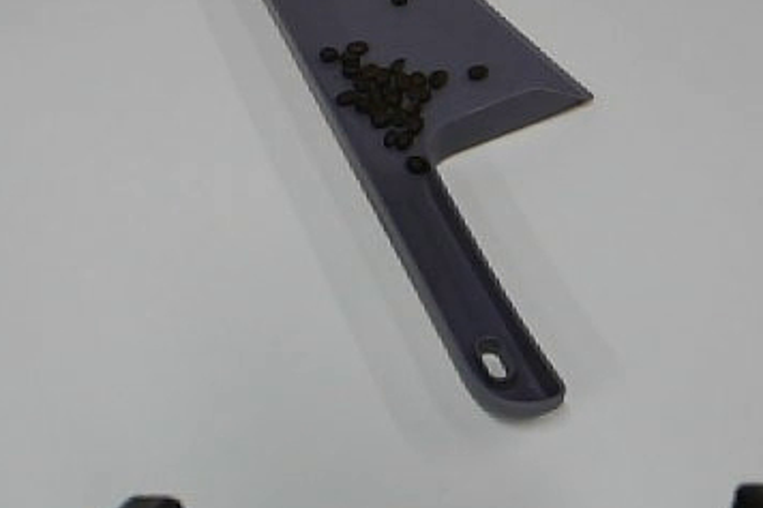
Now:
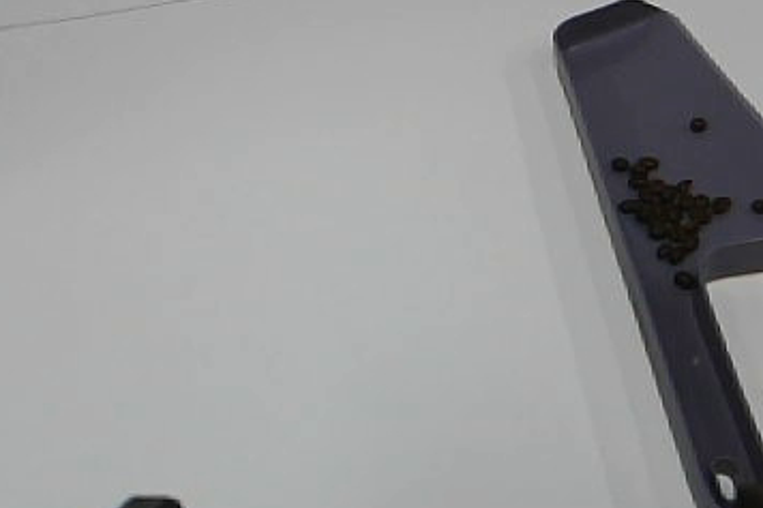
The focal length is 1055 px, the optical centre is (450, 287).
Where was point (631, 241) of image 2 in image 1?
[354, 134]
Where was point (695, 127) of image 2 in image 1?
[397, 1]
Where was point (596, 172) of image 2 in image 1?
[305, 67]
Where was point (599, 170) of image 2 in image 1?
[307, 64]
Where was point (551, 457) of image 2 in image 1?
[317, 377]
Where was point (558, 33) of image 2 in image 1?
out of view
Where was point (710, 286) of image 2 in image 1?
[441, 165]
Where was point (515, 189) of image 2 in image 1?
[224, 102]
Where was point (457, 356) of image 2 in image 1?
[198, 295]
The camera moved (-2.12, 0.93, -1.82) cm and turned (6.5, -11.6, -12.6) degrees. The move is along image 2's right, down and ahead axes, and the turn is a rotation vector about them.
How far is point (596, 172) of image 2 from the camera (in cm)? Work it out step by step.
Match in image 1: (305, 67)
Lens distortion: small
Corrected for the turn = (305, 67) rotated by (-6.5, 11.6, 12.6) degrees = (556, 187)
Parallax in x = 556 - 596 = -40 px
Pixels from centre = 556 - 450 = 106 px
Depth = (focal length * move right - pixels from centre * move ahead) / parallax = (1055 * (-2.12) - 106 * (-1.82)) / (-40) = (-2236.6 - (-192.92)) / (-40) = -2043.68 / (-40) = 51.1 cm
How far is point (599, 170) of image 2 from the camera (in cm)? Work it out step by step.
Match in image 1: (307, 64)
Lens distortion: small
Corrected for the turn = (307, 64) rotated by (-6.5, 11.6, 12.6) degrees = (559, 185)
Parallax in x = 559 - 599 = -40 px
Pixels from centre = 559 - 450 = 109 px
Depth = (focal length * move right - pixels from centre * move ahead) / parallax = (1055 * (-2.12) - 109 * (-1.82)) / (-40) = (-2236.6 - (-198.38)) / (-40) = -2038.22 / (-40) = 51.0 cm
